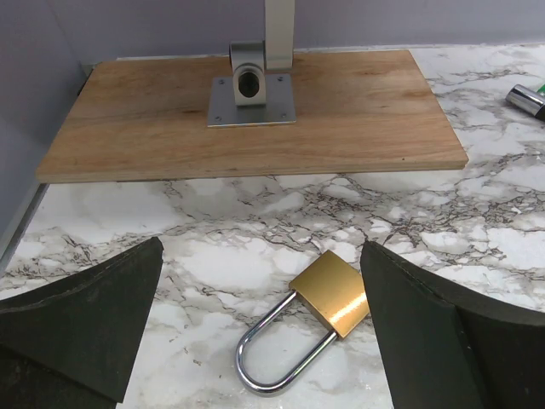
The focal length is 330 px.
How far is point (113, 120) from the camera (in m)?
0.385
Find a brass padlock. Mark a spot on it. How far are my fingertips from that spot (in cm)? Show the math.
Where the fingertips would meet: at (260, 250), depth ≈ 14.9 cm
Brass padlock: at (329, 289), depth ≈ 24.9 cm
Forward = object depth - fingertip depth = 24.9 - 14.9 = 10.0 cm
Right of the fingertips ≈ 4.8 cm
Down from the fingertips ≈ 4.2 cm
Total distance = sqrt(forward^2 + right^2 + down^2) = sqrt(10.0^2 + 4.8^2 + 4.2^2) = 11.9 cm
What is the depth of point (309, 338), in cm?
24.3
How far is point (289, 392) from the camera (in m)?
0.223
